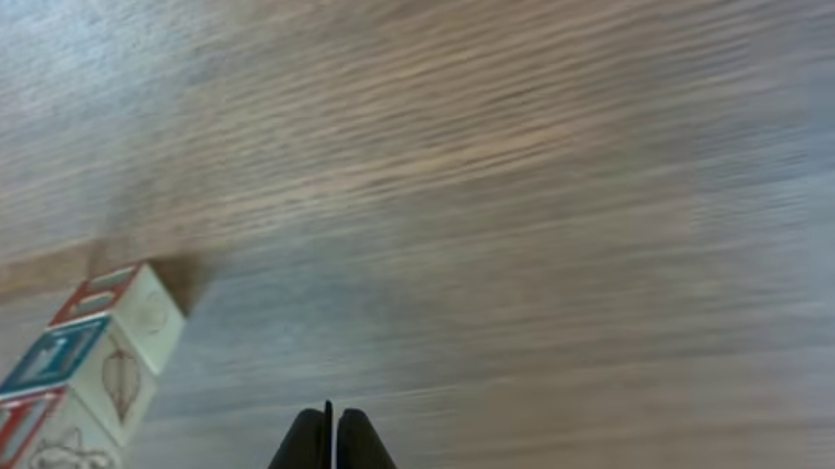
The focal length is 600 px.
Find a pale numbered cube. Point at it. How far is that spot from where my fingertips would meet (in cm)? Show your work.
Where the fingertips would meet: pixel (331, 436), depth ≈ 9.5 cm
Pale numbered cube: pixel (85, 358), depth ≈ 17.4 cm
Forward = object depth - fingertip depth = 17.4 - 9.5 = 7.9 cm
Right of the fingertips ≈ -7.3 cm
Down from the fingertips ≈ 0.6 cm
Total distance = sqrt(forward^2 + right^2 + down^2) = sqrt(7.9^2 + (-7.3)^2 + 0.6^2) = 10.8 cm
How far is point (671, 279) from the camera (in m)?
0.189
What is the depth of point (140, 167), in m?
0.197
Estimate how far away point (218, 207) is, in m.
0.200
